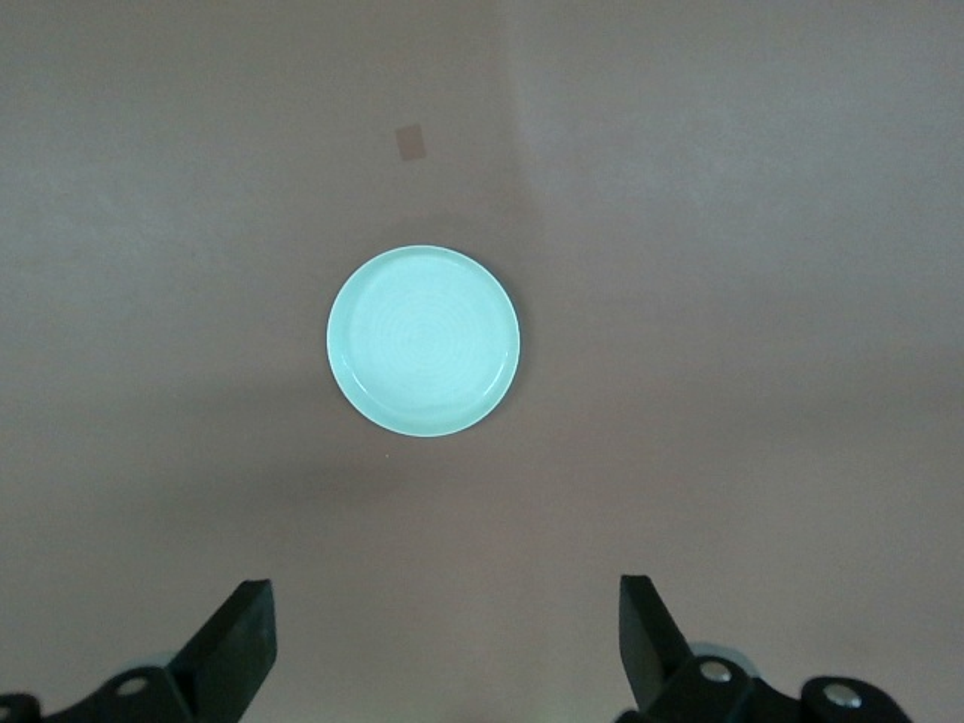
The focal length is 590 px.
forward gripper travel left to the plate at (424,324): 40.7 centimetres.
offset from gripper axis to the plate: Left 5.1 centimetres; up 6.9 centimetres.
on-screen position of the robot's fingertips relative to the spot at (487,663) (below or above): Above.
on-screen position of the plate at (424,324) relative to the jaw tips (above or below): Above.
